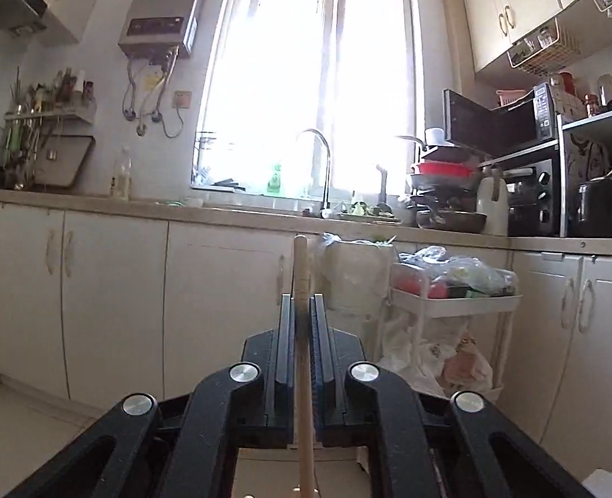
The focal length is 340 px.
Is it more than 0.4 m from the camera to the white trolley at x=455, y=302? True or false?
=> true
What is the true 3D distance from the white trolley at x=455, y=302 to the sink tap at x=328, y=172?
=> 0.86 m
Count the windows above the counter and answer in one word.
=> One
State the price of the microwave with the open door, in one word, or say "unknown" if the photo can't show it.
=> Unknown
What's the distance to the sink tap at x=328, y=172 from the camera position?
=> 1.44 m
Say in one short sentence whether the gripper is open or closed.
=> The gripper is closed around a wooden stick.
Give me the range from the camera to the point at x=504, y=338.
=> 0.88 m
